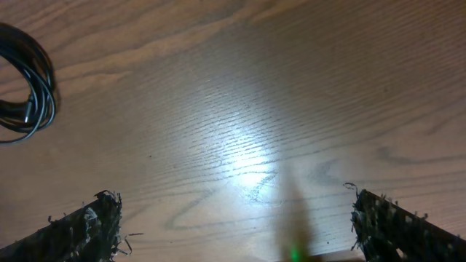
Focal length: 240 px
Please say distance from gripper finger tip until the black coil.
31.8 cm in a straight line.
